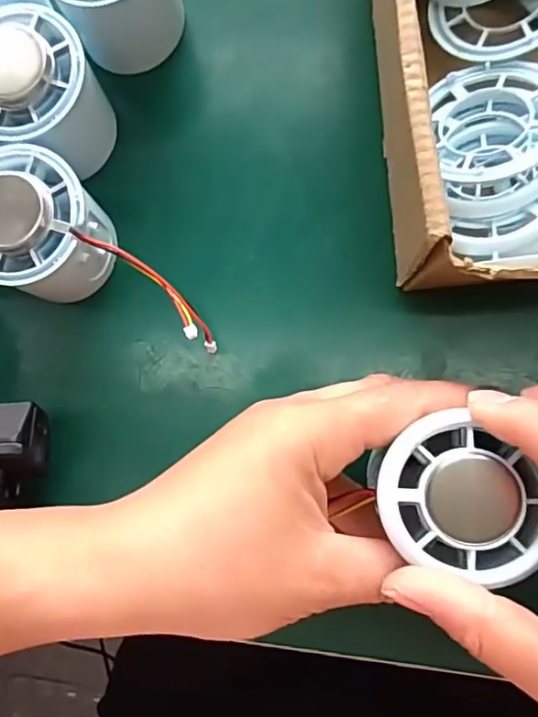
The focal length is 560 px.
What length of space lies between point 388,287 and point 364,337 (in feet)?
0.078

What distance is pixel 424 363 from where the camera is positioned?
0.821ft

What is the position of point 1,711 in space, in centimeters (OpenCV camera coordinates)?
(-46.1, 60.9, 90.6)

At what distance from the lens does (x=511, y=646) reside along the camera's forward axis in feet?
0.553

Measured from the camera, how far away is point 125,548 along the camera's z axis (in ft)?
0.577

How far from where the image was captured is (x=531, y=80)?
0.230 meters

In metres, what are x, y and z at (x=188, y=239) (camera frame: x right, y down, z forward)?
(-0.038, -0.056, 0.259)

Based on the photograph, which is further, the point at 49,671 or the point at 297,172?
the point at 49,671

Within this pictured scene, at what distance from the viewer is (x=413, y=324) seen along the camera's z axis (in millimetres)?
252

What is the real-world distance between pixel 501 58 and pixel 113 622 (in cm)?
25.5

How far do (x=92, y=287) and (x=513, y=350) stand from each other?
0.187m

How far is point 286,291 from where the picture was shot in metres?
0.258

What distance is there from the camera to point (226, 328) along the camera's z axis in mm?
255

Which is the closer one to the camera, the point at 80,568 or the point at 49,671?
the point at 80,568

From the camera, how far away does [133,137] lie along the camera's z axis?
0.264m

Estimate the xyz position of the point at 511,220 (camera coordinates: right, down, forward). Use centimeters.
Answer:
(9.1, -5.3, 22.5)

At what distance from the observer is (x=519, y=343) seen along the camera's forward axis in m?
0.249

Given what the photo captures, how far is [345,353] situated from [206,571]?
12.0 centimetres

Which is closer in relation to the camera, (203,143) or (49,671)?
(203,143)

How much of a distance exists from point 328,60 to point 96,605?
0.817ft

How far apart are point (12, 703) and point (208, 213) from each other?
1.019 m

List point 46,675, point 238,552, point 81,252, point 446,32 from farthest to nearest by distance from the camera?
1. point 46,675
2. point 446,32
3. point 81,252
4. point 238,552

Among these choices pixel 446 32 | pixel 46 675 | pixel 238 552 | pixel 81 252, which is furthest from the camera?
pixel 46 675
